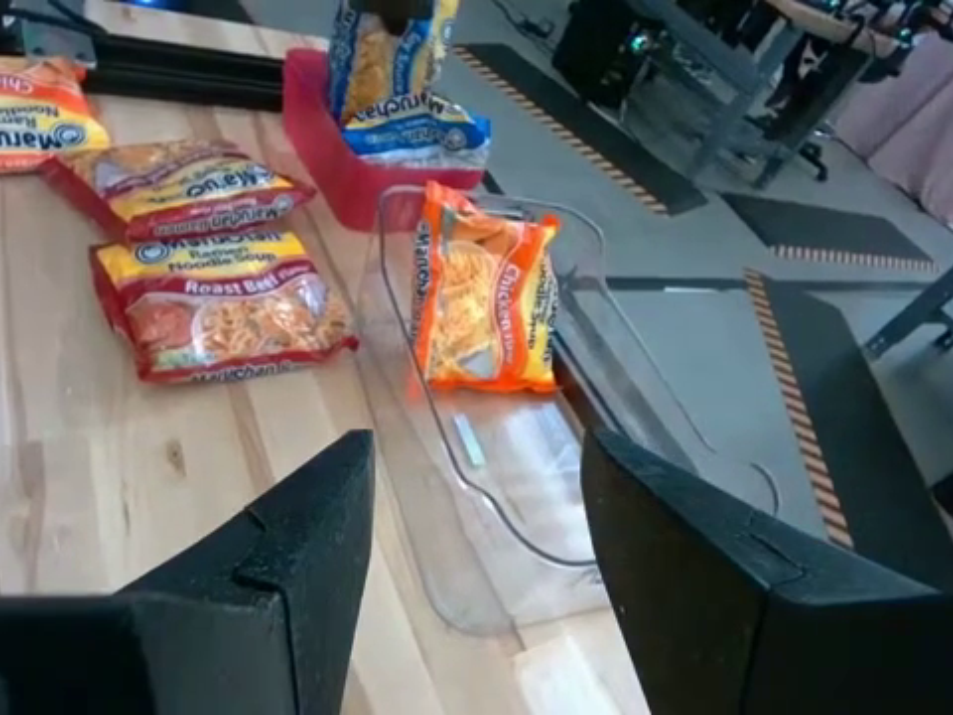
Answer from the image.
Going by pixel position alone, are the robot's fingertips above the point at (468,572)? Yes.
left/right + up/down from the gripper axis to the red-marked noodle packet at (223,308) 0.135 metres left, 0.054 metres down.
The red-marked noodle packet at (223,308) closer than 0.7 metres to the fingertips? Yes.
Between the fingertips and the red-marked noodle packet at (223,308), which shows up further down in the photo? The fingertips.
